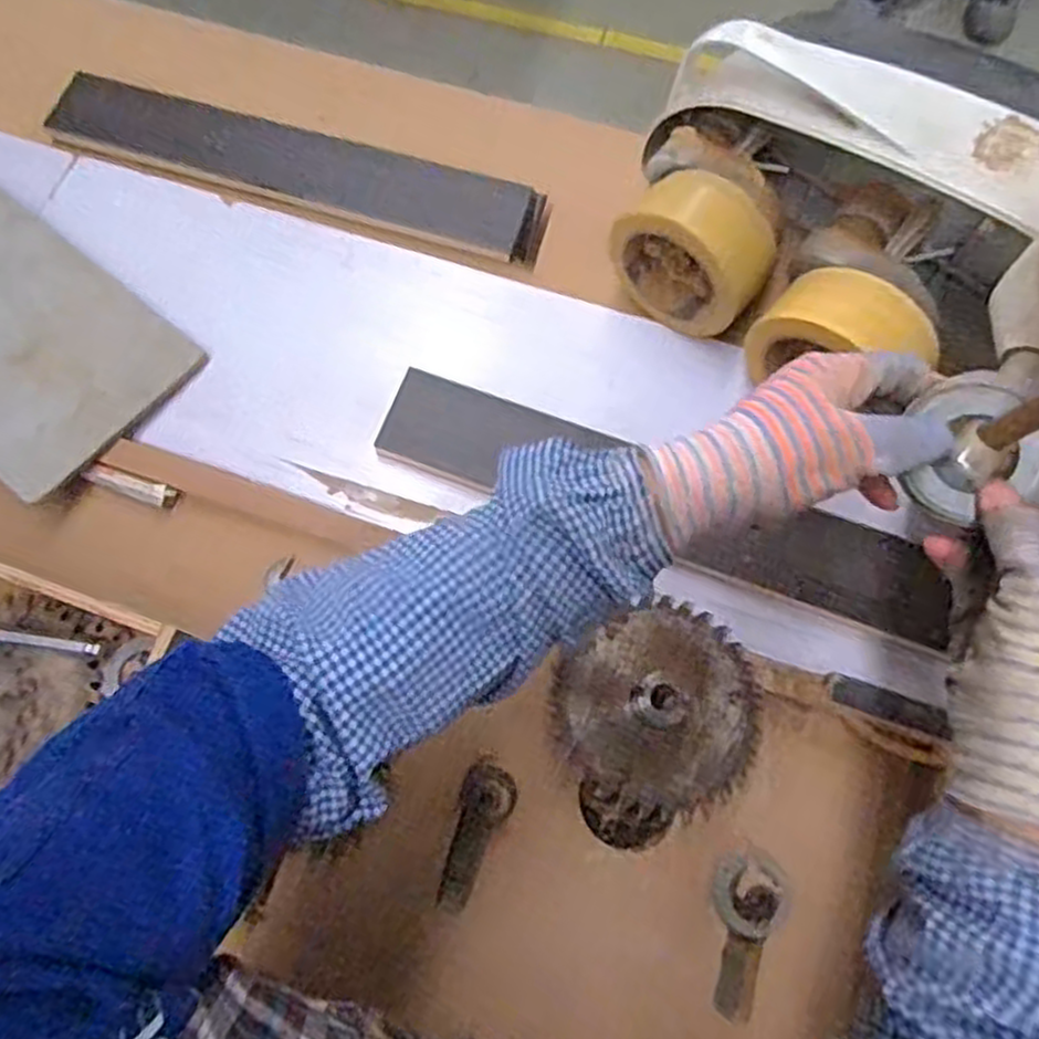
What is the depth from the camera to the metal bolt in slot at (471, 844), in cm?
53.0
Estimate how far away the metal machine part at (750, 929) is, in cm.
50.9
